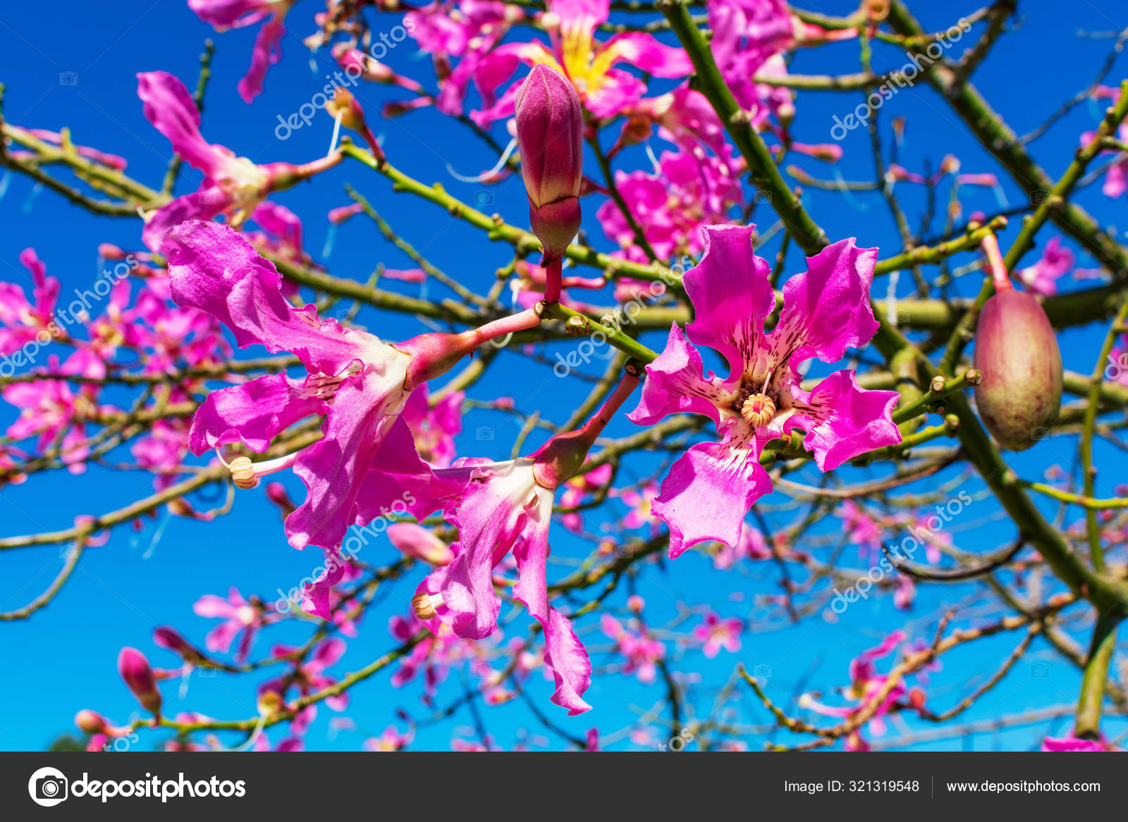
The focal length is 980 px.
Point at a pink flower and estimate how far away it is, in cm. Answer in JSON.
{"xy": [326, 390], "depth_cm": 34.8}
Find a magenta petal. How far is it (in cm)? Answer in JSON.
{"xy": [550, 617], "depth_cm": 34.4}
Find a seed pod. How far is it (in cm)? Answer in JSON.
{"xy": [1016, 370], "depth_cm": 36.0}
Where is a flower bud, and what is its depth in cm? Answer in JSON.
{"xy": [550, 156], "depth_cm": 31.8}
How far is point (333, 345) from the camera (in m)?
0.33
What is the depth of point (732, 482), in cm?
33.1
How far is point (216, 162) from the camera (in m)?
0.49
